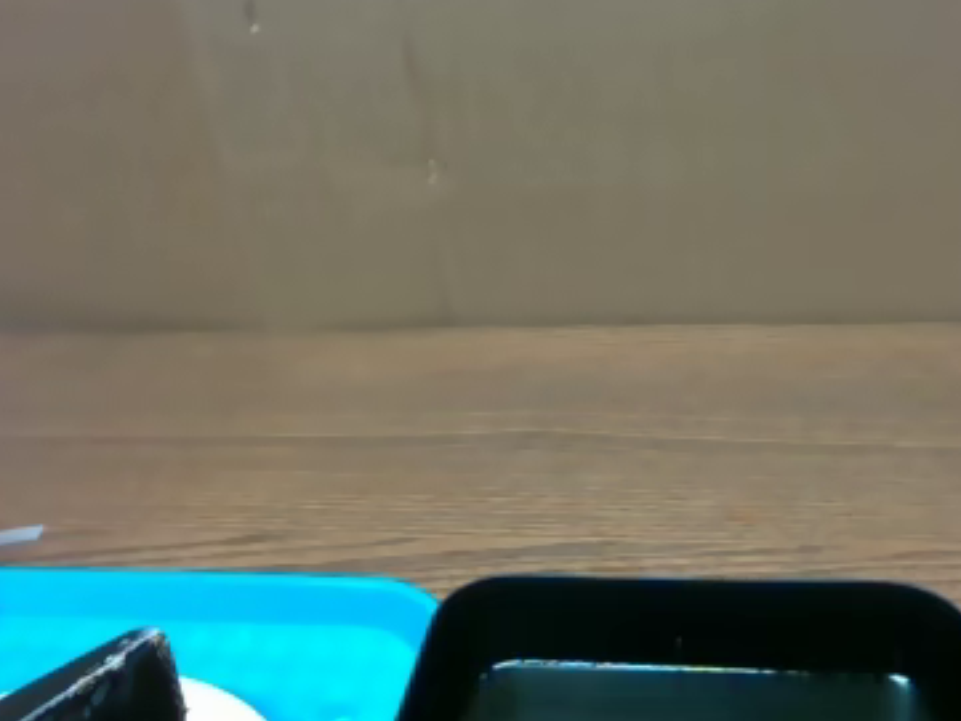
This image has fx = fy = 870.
Operator: From the tips of the fingers, how far is it to the blue tray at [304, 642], in cm? Answer in JSON.
Robot: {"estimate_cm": 29.5}
